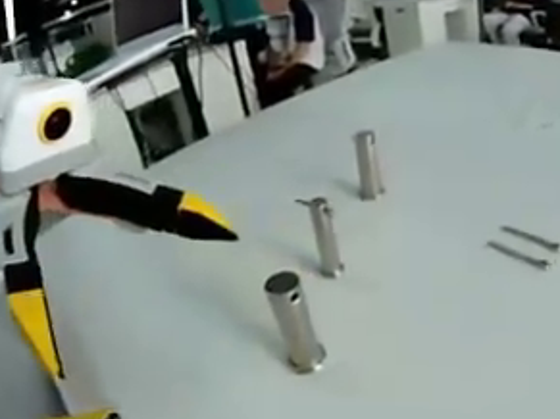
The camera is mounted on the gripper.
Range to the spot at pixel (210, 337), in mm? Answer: Somewhere near 281 millimeters.
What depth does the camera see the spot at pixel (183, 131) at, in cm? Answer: Depth: 262.8 centimeters.
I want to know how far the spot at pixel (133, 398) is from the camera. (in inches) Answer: Estimated at 9.6 inches.
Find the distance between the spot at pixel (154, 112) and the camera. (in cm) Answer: The depth is 274.6 centimeters.
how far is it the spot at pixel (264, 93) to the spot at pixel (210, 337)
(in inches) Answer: 92.7 inches or so.
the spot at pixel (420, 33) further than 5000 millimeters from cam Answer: no
